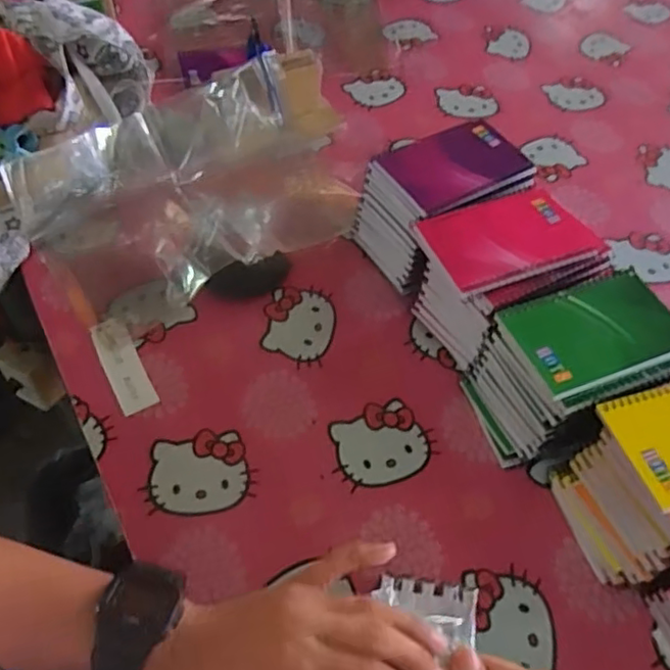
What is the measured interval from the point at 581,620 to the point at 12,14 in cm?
77.0

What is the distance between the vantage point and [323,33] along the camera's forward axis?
3.073ft

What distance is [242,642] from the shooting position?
0.313 m

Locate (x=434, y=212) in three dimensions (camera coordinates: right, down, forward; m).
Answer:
(0.087, -0.106, 0.552)

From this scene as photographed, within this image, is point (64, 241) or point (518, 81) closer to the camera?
point (64, 241)

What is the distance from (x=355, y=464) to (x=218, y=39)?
2.179ft

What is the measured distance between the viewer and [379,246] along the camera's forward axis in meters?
0.632

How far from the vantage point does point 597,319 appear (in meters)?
0.482

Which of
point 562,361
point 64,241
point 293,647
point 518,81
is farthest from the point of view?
point 518,81

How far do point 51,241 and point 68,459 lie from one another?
1.672ft

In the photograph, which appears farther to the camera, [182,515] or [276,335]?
[276,335]

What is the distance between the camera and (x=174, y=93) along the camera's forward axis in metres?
0.733

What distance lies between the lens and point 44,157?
644 mm

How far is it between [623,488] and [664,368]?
9.6 centimetres

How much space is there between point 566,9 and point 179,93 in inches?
26.21

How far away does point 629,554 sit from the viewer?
0.458 metres

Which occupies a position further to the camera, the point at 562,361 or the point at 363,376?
the point at 363,376

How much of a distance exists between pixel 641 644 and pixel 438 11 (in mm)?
891

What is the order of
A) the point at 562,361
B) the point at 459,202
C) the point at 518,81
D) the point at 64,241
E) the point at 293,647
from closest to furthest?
the point at 293,647 < the point at 562,361 < the point at 459,202 < the point at 64,241 < the point at 518,81

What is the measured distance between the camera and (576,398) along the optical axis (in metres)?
0.451

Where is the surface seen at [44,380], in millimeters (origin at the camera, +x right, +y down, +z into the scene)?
(-492, 77, 1076)

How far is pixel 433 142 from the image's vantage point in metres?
0.605

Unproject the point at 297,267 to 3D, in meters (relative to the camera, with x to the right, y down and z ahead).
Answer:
(-0.038, -0.069, 0.644)
